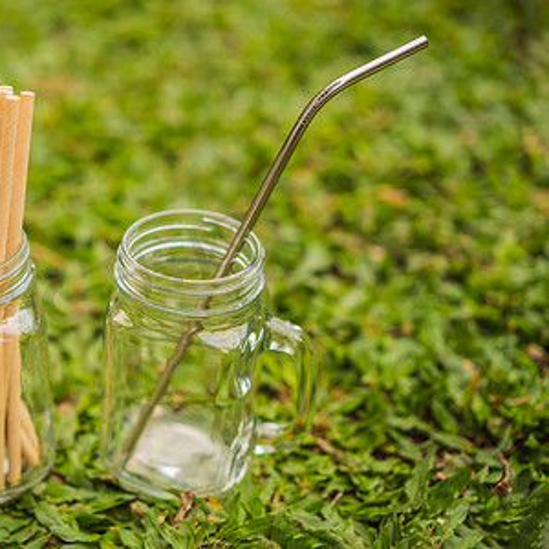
Q1. How long is the stainless steel straw located at (257,213)?
A1. 21.9cm

Q2. Compute the depth of the stainless steel straw located at (257,213) in camera coordinates.
A2. 51.5cm

Q3. How much distance separates the camera from the glass mason jar located at (193,357)?
A3. 58.7cm

Q4. how far between the stainless steel straw located at (257,213) and the glass mason jar located at (193,357)
A4. 10.3cm

